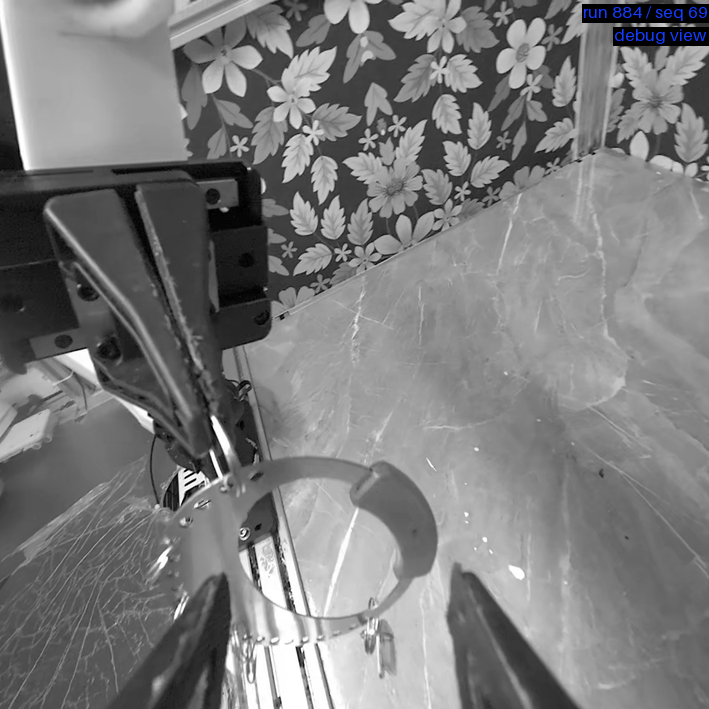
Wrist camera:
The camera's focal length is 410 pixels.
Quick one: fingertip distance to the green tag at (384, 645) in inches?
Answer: 12.4
